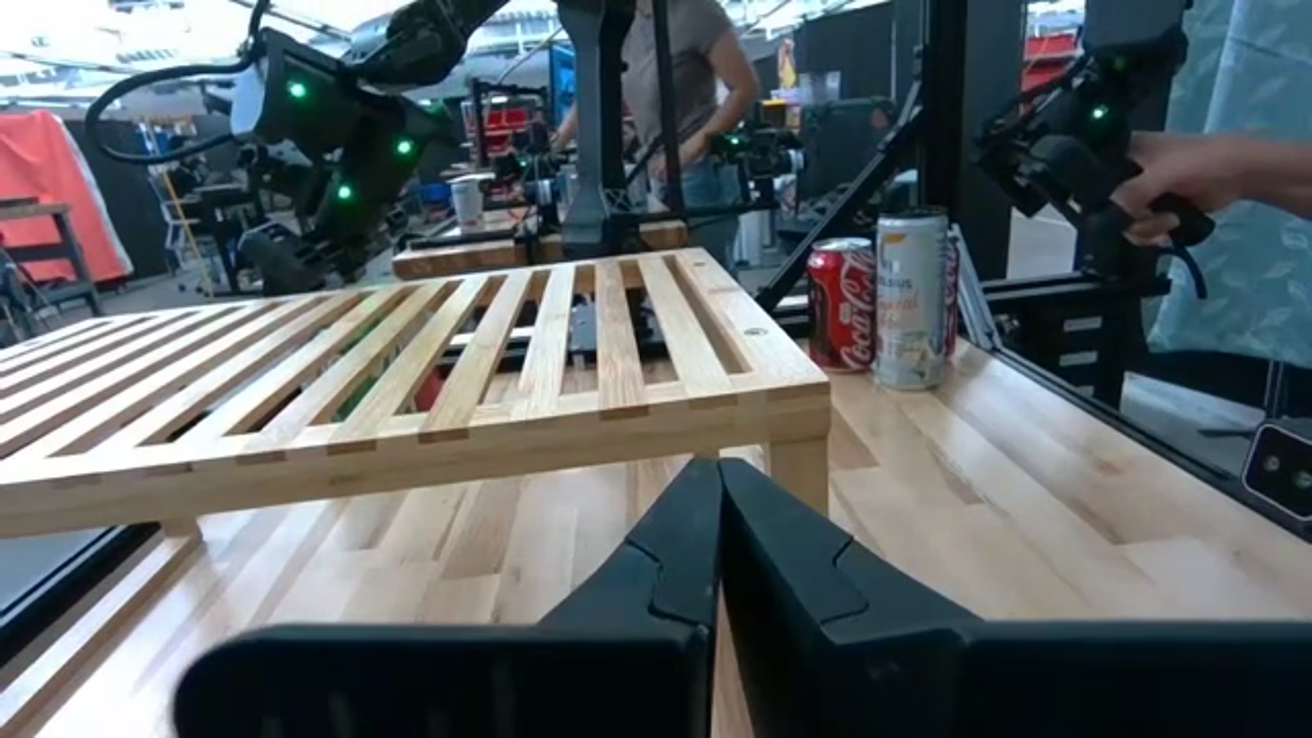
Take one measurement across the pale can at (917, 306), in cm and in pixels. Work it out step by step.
Real size ≈ 15.8 cm
Edge pixels: (917, 210), (917, 388)
Size in pixels = 388 - 210 = 178 px
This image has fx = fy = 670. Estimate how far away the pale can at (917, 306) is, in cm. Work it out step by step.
Distance from the camera = focal length × real size / size in pixels = 670 × 15.8 / 178 = 59.5 cm
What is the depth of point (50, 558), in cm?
45.2
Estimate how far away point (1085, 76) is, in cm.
42.8
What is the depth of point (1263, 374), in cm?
224.0
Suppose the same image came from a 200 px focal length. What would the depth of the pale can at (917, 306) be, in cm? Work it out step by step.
Distance from the camera = focal length × real size / size in pixels = 200 × 15.8 / 178 = 17.8 cm
